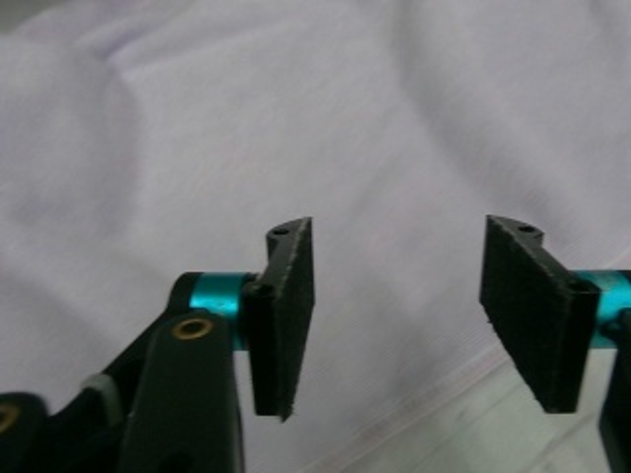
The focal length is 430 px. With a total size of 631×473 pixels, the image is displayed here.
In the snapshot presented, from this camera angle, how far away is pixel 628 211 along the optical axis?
16.3 centimetres

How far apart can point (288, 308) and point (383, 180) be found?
11.2 cm

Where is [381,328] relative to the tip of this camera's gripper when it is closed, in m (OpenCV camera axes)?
(0.005, 0.026, 0.040)

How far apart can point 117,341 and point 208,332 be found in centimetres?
11.6

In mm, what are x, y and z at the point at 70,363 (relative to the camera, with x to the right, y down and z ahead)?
(-91, 48, 168)

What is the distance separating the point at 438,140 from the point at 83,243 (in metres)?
0.161

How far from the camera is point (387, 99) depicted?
20.7cm

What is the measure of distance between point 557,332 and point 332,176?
12.8 centimetres

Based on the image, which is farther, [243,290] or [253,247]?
[253,247]

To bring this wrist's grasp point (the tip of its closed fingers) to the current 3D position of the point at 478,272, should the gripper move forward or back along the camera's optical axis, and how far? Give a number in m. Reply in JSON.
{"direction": "forward", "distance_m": 0.042}

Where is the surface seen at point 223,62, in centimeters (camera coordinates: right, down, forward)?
(-5.1, -9.8, 24.5)

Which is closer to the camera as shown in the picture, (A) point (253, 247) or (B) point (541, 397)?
(B) point (541, 397)

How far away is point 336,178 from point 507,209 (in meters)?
0.072

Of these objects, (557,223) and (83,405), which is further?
(557,223)

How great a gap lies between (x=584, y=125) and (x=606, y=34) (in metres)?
0.074

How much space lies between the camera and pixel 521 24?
22.1 cm

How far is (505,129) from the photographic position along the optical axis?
0.186 m

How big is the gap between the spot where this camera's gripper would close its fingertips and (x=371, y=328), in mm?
49

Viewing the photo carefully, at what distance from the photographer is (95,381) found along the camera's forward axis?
2.70 inches

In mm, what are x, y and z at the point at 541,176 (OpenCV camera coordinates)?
(94, -25, 170)

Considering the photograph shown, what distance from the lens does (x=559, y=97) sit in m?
0.190

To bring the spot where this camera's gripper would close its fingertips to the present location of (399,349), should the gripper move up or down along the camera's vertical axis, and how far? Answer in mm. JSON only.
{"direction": "down", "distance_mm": 33}

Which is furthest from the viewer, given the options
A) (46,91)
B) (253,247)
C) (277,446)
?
(46,91)

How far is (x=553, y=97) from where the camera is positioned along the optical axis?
191 mm

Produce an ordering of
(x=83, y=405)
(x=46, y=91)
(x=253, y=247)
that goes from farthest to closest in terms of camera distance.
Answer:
(x=46, y=91) > (x=253, y=247) > (x=83, y=405)

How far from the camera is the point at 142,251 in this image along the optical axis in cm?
18.5

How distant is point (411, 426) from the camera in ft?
0.453
